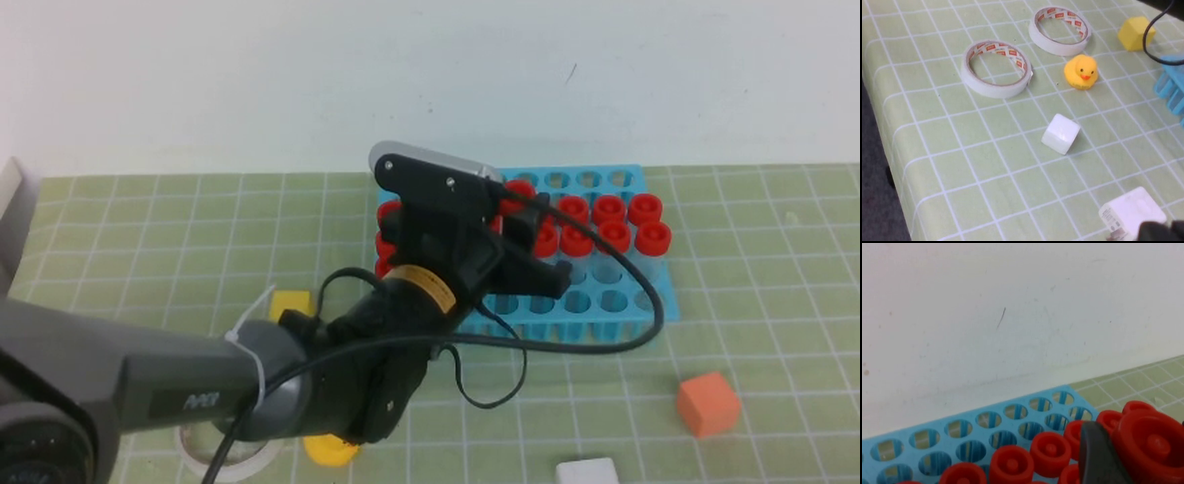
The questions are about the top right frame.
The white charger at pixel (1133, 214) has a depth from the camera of 0.46m.
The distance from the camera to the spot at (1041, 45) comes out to 0.62m.
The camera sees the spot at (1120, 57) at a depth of 0.65m.
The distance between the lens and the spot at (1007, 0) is 0.68m.
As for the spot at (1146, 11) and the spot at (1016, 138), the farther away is the spot at (1146, 11).
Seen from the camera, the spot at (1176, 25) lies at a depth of 0.73m.
